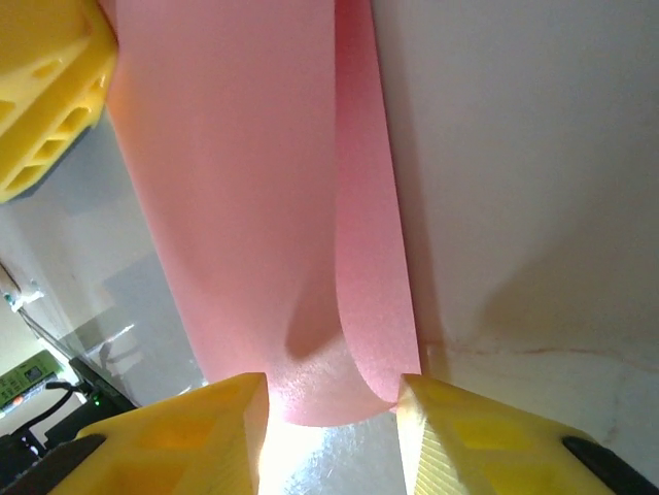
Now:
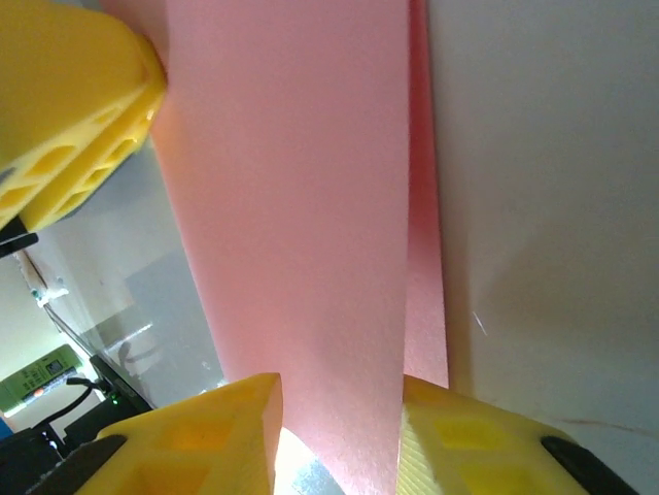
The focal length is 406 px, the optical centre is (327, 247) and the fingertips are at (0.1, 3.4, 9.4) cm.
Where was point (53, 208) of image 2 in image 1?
[3, 183]
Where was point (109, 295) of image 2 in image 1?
[87, 297]
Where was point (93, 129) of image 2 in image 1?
[34, 84]
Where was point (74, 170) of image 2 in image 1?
[20, 136]
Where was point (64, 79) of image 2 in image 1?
out of view
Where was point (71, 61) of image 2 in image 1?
out of view
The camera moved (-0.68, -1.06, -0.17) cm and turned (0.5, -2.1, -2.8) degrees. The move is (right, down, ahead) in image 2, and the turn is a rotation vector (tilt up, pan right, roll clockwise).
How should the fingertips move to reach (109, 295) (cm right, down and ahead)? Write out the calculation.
In image 1: (87, 297)
Lens distortion: small
Without the rotation = (87, 297) rotated by (-0.5, 2.1, 2.8) degrees = (104, 288)
Disparity in y = 288 - 295 = -7 px, too small to triangulate
Estimated depth ≈ 28.1 cm
Right of the camera = (x - centre x) * depth / focal length = (109 - 327) * 28.1 / 406 = -15.1 cm
Down from the camera = (y - centre y) * depth / focal length = (295 - 247) * 28.1 / 406 = 3.3 cm
Offset = (right, down, depth) - fingertips = (-15.1, 3.3, 28.1) - (0.1, 3.4, 9.4) = (-15.2, -0.1, 18.7) cm
Would closing now pinch that exact spot? no
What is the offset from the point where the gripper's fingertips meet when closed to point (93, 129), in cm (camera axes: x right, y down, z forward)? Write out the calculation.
In image 1: (34, 84)
Lens distortion: small
Without the rotation = (34, 84) rotated by (-0.5, 2.1, 2.8) degrees = (65, 79)
Disparity in y = 79 - 129 = -50 px
Pixels from centre = 79 - 247 = -168 px
Depth = (focal length * move down - pixels from centre * move ahead) / disparity = (406 * (-1.06) - (-168) * (-0.17)) / (-50) = (-430.36 - 28.56) / (-50) = -458.92 / (-50) = 9.2 cm
Right of the camera = (x - centre x) * depth / focal length = (93 - 327) * 9.2 / 406 = -5.3 cm
Down from the camera = (y - centre y) * depth / focal length = (129 - 247) * 9.2 / 406 = -2.7 cm
Offset = (right, down, depth) - fingertips = (-5.3, -2.7, 9.2) - (0.1, 3.4, 9.4) = (-5.4, -6.1, -0.2) cm
Would closing now pinch that exact spot? no
